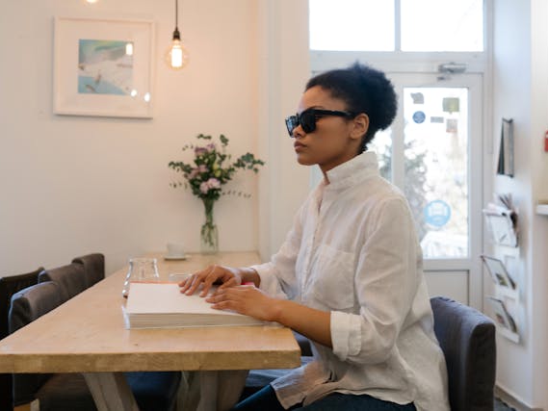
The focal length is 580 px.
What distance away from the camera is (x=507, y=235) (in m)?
3.07

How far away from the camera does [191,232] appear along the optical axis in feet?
10.7

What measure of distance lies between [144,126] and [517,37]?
2062mm

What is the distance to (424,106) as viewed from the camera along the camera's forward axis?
343 cm

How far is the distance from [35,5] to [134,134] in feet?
2.86

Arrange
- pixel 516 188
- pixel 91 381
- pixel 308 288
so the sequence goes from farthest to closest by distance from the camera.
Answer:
pixel 516 188, pixel 308 288, pixel 91 381

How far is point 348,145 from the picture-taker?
1422 millimetres

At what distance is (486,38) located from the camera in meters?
3.44

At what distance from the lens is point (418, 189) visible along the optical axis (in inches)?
135

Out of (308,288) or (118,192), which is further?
(118,192)

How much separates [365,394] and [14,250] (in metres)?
2.52

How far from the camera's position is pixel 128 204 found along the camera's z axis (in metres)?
3.22

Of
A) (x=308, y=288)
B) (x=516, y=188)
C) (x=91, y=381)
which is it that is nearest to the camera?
(x=91, y=381)

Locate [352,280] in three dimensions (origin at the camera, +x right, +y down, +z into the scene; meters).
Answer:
(0.17, 0.16, 1.26)

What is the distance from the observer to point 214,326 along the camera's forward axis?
1.18 meters

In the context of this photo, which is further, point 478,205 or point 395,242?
point 478,205

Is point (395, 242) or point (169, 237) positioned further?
point (169, 237)

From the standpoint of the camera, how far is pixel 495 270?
3188mm

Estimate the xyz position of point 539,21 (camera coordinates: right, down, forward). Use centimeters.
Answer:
(133, -92, 288)

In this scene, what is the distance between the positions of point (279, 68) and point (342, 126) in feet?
5.80

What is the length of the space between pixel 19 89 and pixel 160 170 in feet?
2.85

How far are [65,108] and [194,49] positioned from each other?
30.6 inches

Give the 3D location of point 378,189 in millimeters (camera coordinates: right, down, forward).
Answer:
(238, -37, 1320)
